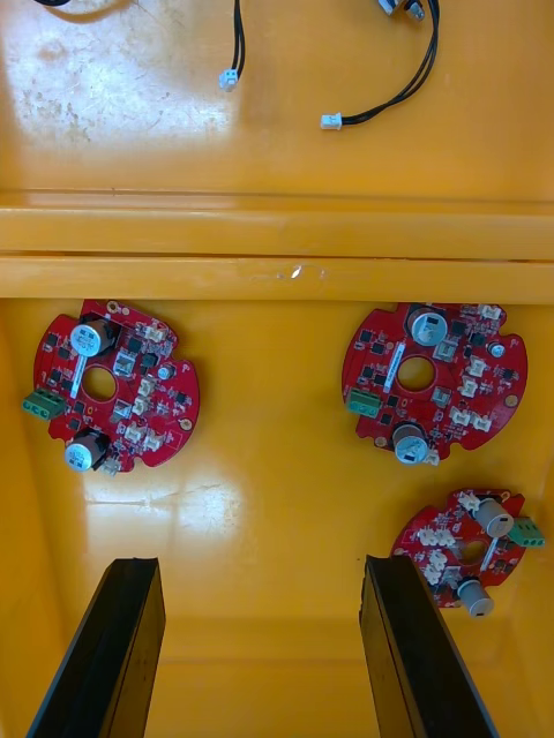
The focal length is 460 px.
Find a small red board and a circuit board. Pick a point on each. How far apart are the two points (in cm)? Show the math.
Small red board: pixel (455, 519), depth: about 25.9 cm
Circuit board: pixel (144, 416), depth: about 23.6 cm
Gap in the image plane: about 18.3 cm
Depth gap = 25.9 - 23.6 = 2.3 cm
Distance = sqrt(gap in the image plane^2 + depth gap^2) = sqrt(18.3^2 + 2.3^2) = 18.4 cm
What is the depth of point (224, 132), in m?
0.203
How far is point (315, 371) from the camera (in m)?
0.241
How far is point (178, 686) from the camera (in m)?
0.302
